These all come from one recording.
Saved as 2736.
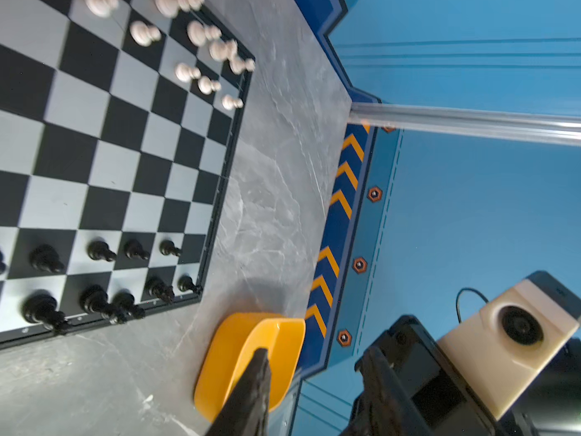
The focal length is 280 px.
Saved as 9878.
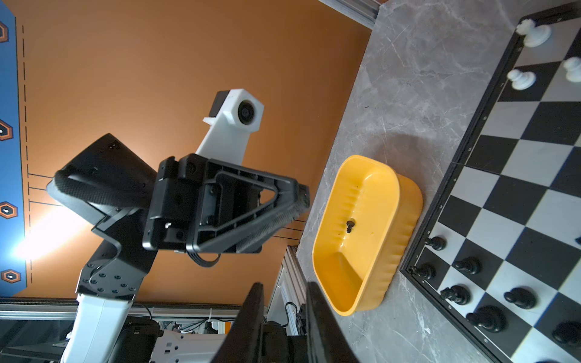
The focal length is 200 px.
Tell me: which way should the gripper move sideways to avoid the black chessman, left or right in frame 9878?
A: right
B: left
B
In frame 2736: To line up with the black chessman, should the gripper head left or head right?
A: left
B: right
A
